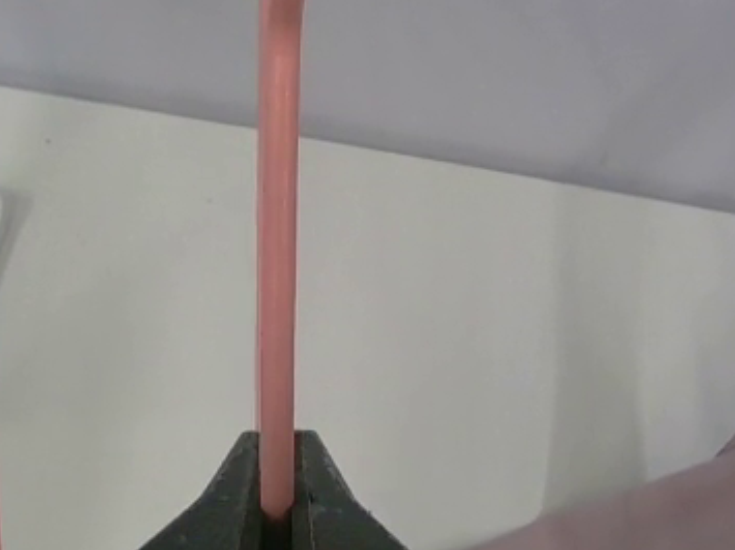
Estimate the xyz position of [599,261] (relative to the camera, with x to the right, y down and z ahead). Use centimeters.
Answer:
(18.4, -1.0, 66.6)

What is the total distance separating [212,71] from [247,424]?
0.275m

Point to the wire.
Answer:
[282,224]

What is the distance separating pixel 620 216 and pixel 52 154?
1.520 feet

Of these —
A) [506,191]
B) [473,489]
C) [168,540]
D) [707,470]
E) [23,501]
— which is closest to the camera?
[168,540]

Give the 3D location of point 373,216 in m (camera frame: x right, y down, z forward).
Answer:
(0.004, -0.046, 0.655)

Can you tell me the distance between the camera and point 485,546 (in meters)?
0.547

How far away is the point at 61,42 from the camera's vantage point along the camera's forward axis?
0.623 m

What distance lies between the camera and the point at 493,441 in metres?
0.587

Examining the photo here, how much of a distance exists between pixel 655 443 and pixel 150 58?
479mm

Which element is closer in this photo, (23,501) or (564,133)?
(23,501)

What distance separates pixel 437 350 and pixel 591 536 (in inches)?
6.72

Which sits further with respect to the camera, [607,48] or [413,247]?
[413,247]

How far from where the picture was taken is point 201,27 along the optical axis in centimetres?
59.4

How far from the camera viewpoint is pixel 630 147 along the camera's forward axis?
2.168 feet

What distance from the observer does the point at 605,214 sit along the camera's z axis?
2.253ft

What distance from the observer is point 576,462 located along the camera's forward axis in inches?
23.21

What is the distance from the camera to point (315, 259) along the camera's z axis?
0.631m
